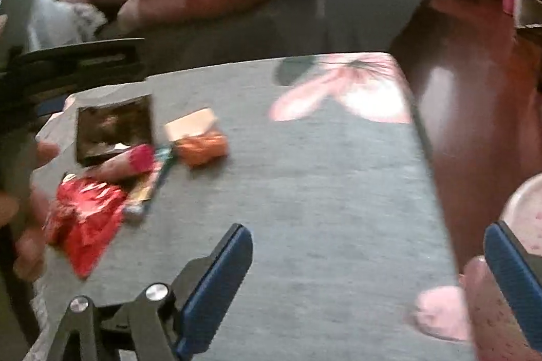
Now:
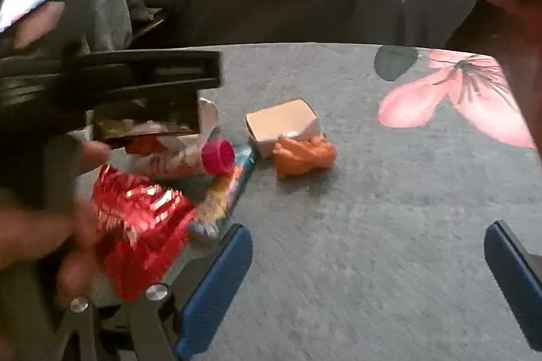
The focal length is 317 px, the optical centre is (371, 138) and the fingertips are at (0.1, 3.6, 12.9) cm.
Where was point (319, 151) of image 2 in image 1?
[211, 142]
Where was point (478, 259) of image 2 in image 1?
[336, 215]
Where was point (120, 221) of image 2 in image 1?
[74, 209]
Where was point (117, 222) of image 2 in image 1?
[71, 210]
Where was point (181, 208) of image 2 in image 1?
[119, 197]
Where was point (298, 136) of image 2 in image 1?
[201, 134]
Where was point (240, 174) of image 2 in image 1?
[159, 168]
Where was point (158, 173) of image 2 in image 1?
[103, 174]
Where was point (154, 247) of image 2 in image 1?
[98, 227]
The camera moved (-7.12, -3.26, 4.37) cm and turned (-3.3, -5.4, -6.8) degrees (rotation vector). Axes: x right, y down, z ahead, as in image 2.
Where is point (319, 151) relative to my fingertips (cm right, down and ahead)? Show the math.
Match in image 1: (211, 142)
Lens distortion: too large to triangulate
Depth: about 20.1 cm
Right of the camera = (x - centre x) * depth / focal length = (319 - 371) * 20.1 / 317 = -3.3 cm
Down from the camera = (y - centre y) * depth / focal length = (151 - 138) * 20.1 / 317 = 0.8 cm
From the fingertips = (right, down, depth) - fingertips = (-3.3, 0.8, 20.1) - (0.1, 3.6, 12.9) = (-3.4, -2.8, 7.2) cm
Between the fingers? no
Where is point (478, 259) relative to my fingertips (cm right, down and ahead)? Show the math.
Match in image 1: (336, 215)
Lens distortion: too large to triangulate
Depth: about 16.8 cm
Right of the camera: about 6.3 cm
Down from the camera: about 7.1 cm
From the fingertips = (right, down, depth) - fingertips = (6.3, 7.1, 16.8) - (0.1, 3.6, 12.9) = (6.2, 3.5, 3.9) cm
Between the fingers? no
